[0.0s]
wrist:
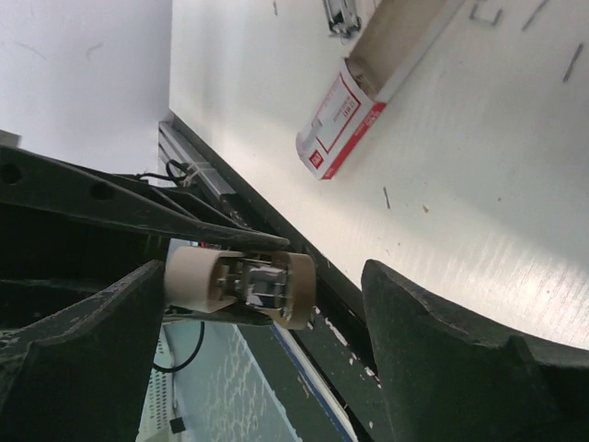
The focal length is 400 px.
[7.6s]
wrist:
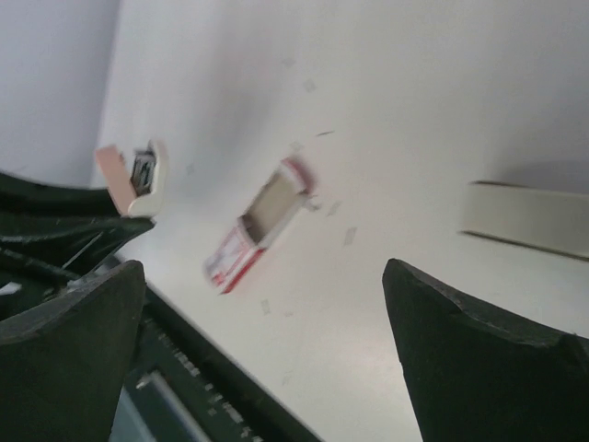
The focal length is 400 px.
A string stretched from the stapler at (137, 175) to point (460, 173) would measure 0.215 metres.
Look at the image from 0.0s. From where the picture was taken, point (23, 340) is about 0.073 metres away.
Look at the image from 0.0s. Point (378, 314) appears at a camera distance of 0.128 metres.
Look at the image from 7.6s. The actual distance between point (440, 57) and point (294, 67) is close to 0.131 metres.
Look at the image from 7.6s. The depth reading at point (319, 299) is 0.289 metres.
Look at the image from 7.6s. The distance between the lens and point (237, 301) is 0.360 metres.
